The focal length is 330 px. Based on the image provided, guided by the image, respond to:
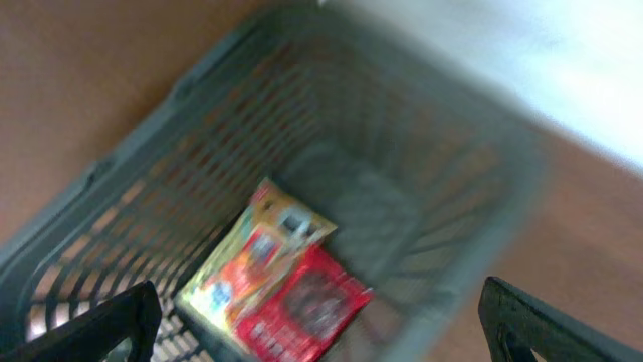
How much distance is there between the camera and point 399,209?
404 mm

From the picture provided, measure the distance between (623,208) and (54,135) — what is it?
2.454 feet

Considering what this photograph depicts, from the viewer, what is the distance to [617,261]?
0.413 meters

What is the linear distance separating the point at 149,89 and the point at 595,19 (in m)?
0.539

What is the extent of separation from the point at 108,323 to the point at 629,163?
620 mm

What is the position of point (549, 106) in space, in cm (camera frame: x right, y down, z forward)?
(32.3, -10.8, 46.1)

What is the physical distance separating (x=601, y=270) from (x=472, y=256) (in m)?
0.335

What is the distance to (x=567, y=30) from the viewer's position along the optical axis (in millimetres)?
371

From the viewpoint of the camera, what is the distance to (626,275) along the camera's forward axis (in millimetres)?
406

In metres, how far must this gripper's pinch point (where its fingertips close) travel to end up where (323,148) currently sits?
0.356

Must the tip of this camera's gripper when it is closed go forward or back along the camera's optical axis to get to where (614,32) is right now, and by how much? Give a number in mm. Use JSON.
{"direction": "forward", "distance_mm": 251}

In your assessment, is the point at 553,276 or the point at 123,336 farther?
the point at 553,276

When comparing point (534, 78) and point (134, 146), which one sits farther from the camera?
point (534, 78)

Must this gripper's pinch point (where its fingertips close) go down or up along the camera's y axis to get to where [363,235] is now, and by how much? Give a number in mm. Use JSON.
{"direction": "down", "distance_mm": 32}

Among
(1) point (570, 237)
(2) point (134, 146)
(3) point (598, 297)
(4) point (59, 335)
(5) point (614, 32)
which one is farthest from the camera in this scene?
(1) point (570, 237)

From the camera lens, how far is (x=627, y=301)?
395mm

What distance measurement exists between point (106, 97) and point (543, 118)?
0.611 meters

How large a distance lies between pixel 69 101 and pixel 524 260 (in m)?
0.617

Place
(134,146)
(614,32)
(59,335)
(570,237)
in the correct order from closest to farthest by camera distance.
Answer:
(59,335)
(134,146)
(614,32)
(570,237)

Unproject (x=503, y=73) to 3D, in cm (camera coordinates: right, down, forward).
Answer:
(25.8, -15.3, 46.0)

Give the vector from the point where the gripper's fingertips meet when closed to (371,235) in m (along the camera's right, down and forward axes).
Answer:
(0.060, 0.031, 0.300)

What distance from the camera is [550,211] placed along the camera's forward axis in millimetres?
443

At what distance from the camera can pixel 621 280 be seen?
0.404 m

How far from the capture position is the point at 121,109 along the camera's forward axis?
1.403ft

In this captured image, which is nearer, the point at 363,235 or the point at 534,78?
the point at 363,235

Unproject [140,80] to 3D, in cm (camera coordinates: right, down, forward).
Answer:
(-24.5, -13.6, 43.5)

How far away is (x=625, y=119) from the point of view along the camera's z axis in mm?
413
